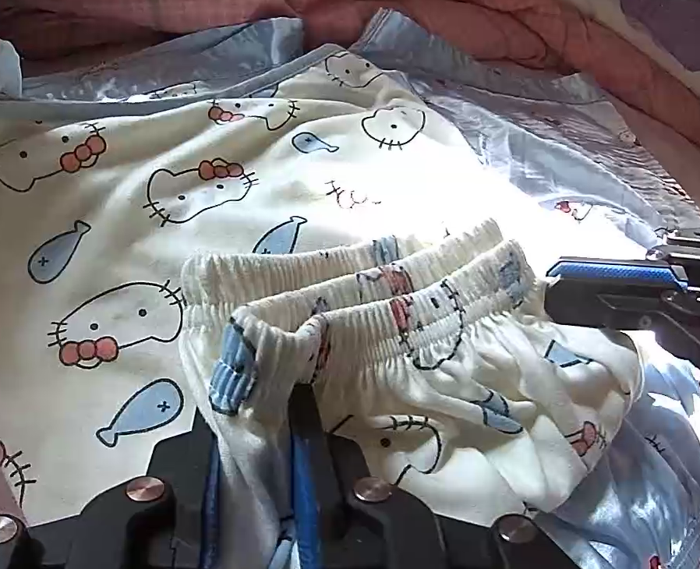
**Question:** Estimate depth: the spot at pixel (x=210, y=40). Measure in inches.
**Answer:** Around 12.5 inches.

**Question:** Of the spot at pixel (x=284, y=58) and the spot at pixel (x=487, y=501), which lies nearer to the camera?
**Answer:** the spot at pixel (x=487, y=501)

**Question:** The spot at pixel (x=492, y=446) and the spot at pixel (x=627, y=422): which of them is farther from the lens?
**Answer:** Probably the spot at pixel (x=627, y=422).

